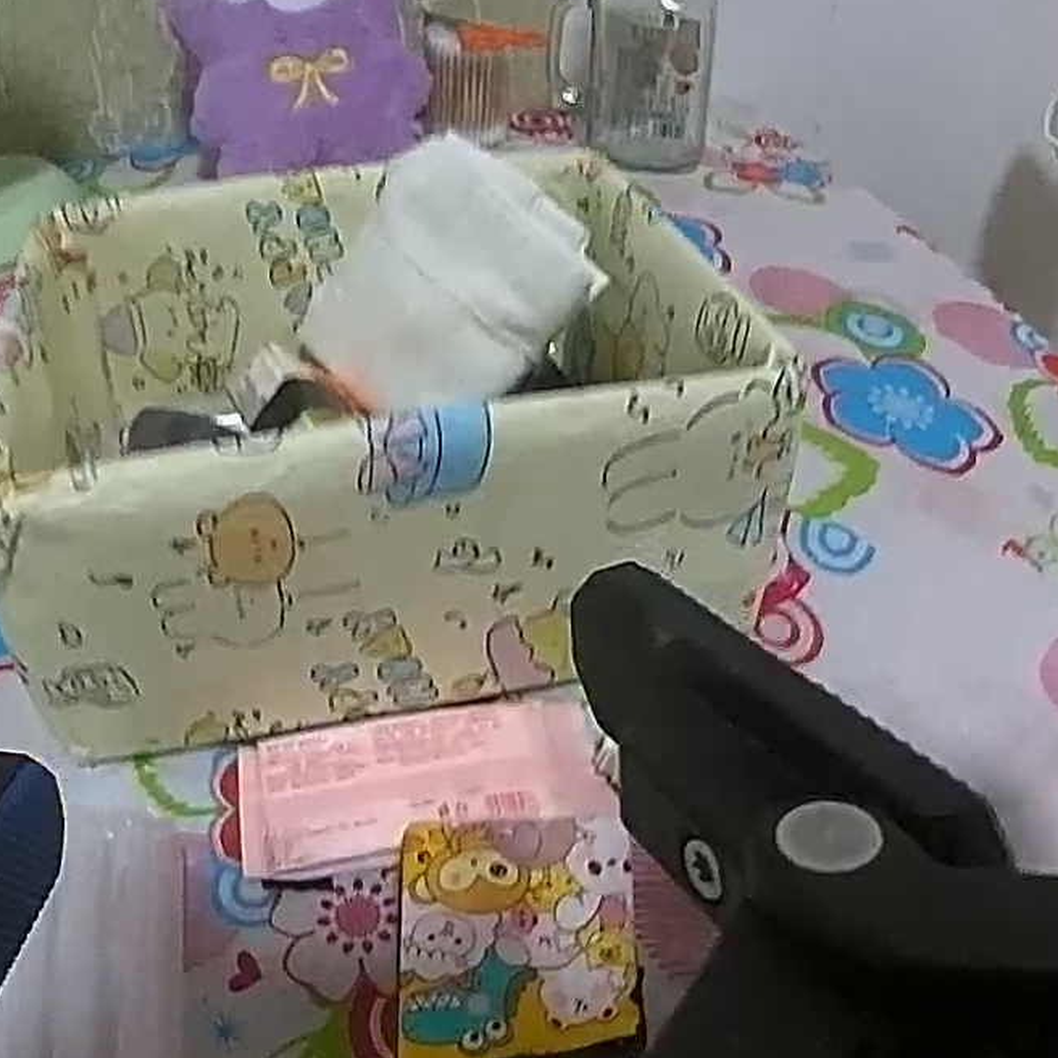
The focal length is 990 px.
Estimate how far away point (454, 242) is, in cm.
29.4
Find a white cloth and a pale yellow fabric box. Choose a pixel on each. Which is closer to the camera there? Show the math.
White cloth: pixel (470, 265), depth ≈ 29.3 cm
Pale yellow fabric box: pixel (326, 571), depth ≈ 21.8 cm
Depths: 21.8 < 29.3
Closer: pale yellow fabric box
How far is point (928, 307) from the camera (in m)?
0.454
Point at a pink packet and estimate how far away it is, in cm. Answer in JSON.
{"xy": [326, 797], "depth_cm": 23.6}
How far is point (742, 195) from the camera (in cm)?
55.7
